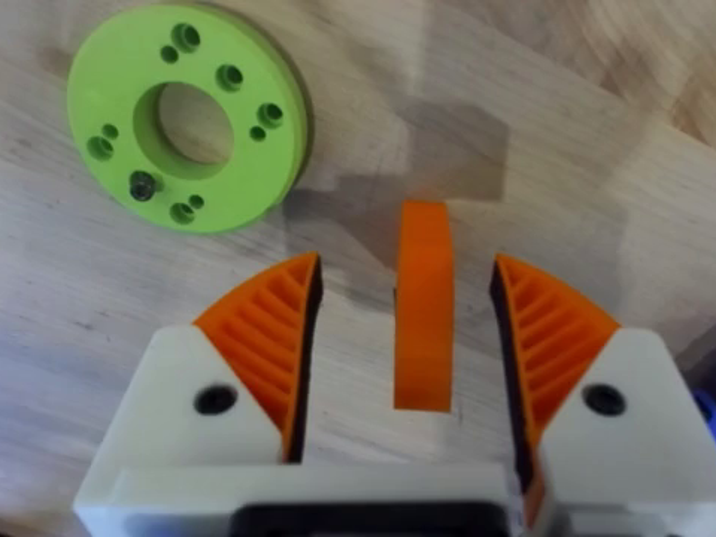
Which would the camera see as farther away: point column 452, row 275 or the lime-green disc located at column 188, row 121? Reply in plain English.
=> The lime-green disc located at column 188, row 121, it's more distant.
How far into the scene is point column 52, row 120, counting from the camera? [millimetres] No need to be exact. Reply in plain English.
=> It's roughly 239 millimeters from the lens.
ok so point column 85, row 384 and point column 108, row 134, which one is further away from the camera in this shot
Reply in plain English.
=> That's point column 85, row 384.
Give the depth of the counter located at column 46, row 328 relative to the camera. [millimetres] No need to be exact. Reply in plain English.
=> It's 294 millimeters away.
